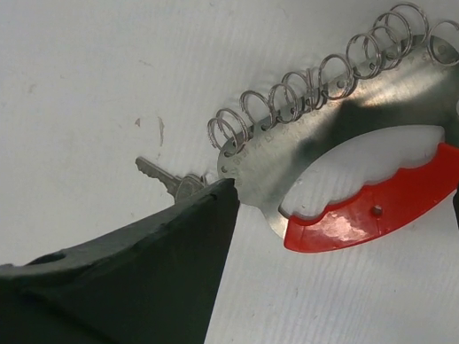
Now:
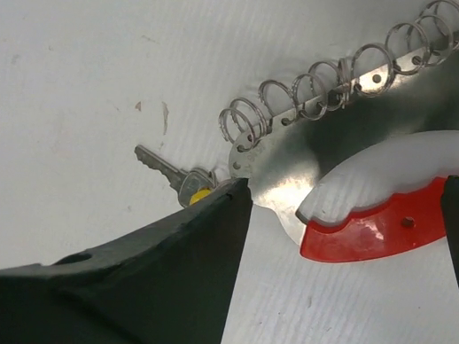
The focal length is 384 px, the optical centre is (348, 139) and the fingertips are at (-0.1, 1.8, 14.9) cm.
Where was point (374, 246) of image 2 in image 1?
[349, 235]
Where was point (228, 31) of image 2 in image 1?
[212, 50]
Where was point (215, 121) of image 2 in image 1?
[204, 131]
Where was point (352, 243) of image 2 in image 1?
[329, 233]
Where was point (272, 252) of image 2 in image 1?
[259, 246]
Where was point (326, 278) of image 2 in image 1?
[310, 268]
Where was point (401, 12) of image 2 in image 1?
[358, 24]
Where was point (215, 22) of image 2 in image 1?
[201, 44]
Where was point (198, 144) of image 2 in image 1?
[191, 153]
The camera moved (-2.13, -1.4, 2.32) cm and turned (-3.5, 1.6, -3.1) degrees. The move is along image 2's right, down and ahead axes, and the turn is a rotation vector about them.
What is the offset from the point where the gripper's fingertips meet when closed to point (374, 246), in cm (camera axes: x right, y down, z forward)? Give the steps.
Match in image 1: (349, 235)
Lens distortion: small
With the camera's turn undone = (349, 235) rotated by (3.5, -1.6, 3.1) degrees = (334, 210)
Shift in x = 334 - 374 = -40 px
Pixels from centre = 334 - 348 = -14 px
Depth = (focal length × move right - pixels from centre × move ahead) / shift = (384 × (-2.13) - (-14) × 2.32) / (-40) = (-817.92 - (-32.48)) / (-40) = -785.44 / (-40) = 19.6 cm
Right of the camera = (x - centre x) × depth / focal length = (374 - 348) × 19.6 / 384 = 1.3 cm
Down from the camera = (y - centre y) × depth / focal length = (246 - 139) × 19.6 / 384 = 5.5 cm
From the fingertips = (right, down, depth) - fingertips = (1.3, 5.5, 19.6) - (-0.1, 1.8, 14.9) = (1.4, 3.7, 4.7) cm
Between the fingers? no
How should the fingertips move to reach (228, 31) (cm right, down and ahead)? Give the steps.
Match in image 1: (212, 50)
Lens distortion: small
With the camera's turn undone = (212, 50) rotated by (3.5, -1.6, 3.1) degrees = (203, 16)
Shift in x = 203 - 228 = -25 px
Pixels from centre = 203 - 348 = -145 px
Depth = (focal length × move right - pixels from centre × move ahead) / shift = (384 × (-2.13) - (-145) × 2.32) / (-25) = (-817.92 - (-336.4)) / (-25) = -481.52 / (-25) = 19.3 cm
Right of the camera = (x - centre x) × depth / focal length = (228 - 348) × 19.3 / 384 = -6.0 cm
Down from the camera = (y - centre y) × depth / focal length = (31 - 139) × 19.3 / 384 = -5.4 cm
From the fingertips = (right, down, depth) - fingertips = (-6.0, -5.4, 19.3) - (-0.1, 1.8, 14.9) = (-5.9, -7.2, 4.4) cm
Between the fingers? no
